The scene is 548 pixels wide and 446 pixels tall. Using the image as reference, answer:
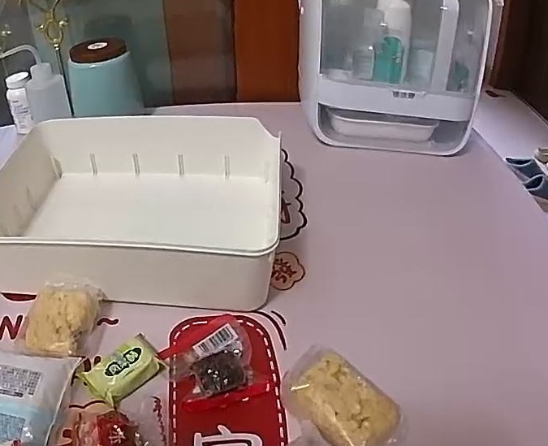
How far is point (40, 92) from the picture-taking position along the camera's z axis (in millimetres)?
679

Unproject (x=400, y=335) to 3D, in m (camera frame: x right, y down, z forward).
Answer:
(0.127, 0.104, 0.469)

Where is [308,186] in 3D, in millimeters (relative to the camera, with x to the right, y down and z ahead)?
(47, -49, 654)

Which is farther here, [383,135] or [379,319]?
[383,135]

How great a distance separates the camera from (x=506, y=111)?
2830mm

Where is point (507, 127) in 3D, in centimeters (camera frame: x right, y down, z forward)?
(136.5, -61.2, 264.1)

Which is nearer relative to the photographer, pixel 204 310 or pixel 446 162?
pixel 204 310

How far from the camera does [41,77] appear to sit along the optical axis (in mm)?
673

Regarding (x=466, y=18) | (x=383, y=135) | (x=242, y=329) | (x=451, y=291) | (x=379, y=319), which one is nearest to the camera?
(x=242, y=329)

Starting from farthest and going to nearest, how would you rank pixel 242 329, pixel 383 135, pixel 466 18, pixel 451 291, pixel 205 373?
pixel 383 135 → pixel 466 18 → pixel 451 291 → pixel 242 329 → pixel 205 373

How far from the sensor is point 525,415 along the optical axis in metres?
0.409

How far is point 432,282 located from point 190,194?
0.309 metres

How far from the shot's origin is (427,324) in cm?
48.4

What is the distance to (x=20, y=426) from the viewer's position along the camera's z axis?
12.95 inches

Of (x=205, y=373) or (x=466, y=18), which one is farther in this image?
(x=466, y=18)

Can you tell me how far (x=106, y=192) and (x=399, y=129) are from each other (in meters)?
0.425

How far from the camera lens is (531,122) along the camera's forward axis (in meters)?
2.770

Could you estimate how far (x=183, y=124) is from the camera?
0.607 meters

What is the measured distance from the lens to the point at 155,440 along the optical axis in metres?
0.356

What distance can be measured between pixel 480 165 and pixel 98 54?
0.600m

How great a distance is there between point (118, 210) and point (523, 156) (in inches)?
93.48

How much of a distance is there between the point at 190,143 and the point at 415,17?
0.367 meters

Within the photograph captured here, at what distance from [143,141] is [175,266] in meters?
0.254
